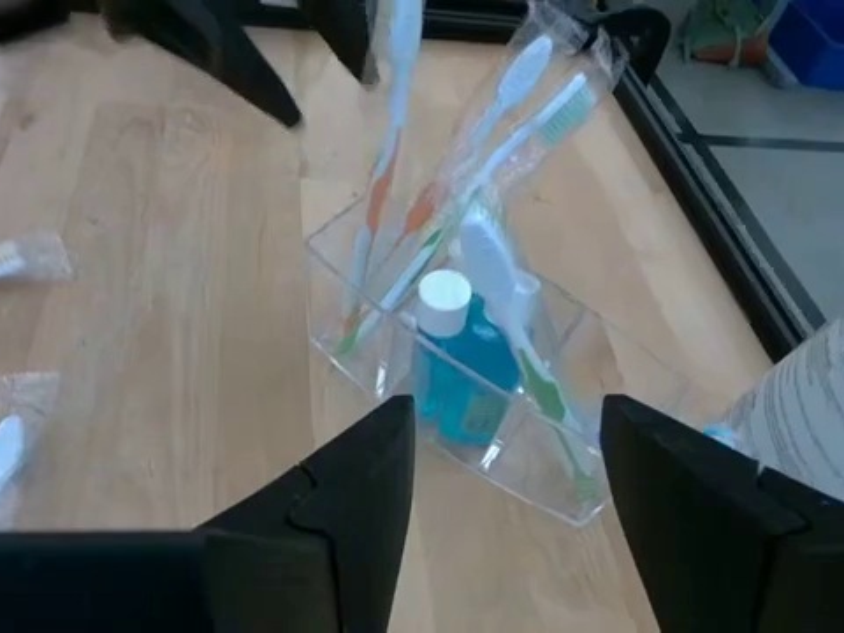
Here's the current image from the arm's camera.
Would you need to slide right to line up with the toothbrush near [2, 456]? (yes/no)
no
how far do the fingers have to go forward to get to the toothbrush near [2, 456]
0.114 meters
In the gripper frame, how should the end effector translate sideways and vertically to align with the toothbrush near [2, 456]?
0.209 meters left / 0.087 meters down
